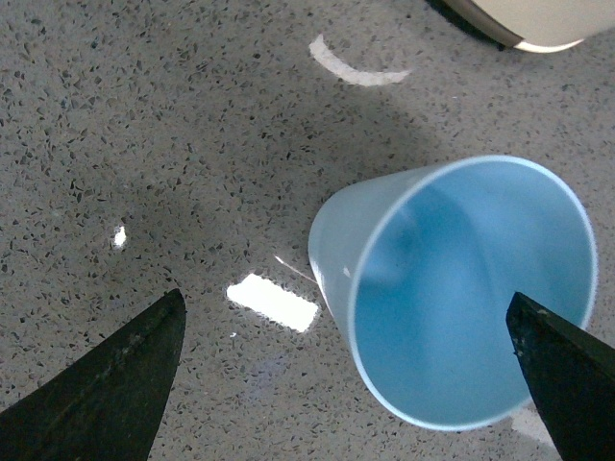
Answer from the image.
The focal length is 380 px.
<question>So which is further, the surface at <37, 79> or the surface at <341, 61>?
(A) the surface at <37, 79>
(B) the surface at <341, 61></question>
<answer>(B) the surface at <341, 61></answer>
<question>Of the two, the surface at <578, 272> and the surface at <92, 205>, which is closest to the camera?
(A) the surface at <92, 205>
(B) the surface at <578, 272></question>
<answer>(B) the surface at <578, 272></answer>
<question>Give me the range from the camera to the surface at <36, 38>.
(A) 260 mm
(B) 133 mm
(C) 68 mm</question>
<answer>(B) 133 mm</answer>
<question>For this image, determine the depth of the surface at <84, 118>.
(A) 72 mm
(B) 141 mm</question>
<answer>(B) 141 mm</answer>
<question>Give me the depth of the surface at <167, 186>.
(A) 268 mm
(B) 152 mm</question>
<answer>(B) 152 mm</answer>
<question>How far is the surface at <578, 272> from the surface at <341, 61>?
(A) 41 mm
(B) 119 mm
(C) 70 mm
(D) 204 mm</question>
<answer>(B) 119 mm</answer>
